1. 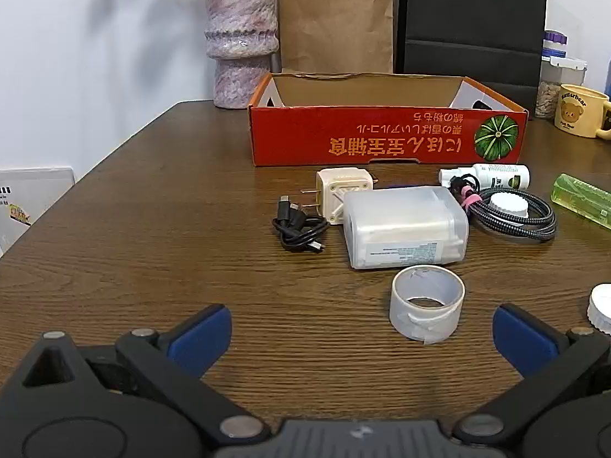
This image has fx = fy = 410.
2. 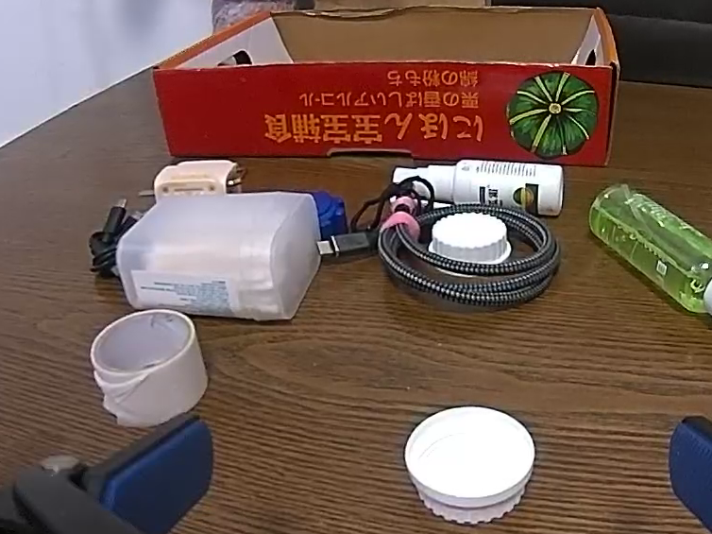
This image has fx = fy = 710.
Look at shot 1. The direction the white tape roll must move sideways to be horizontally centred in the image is left.
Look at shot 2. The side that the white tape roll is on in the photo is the left.
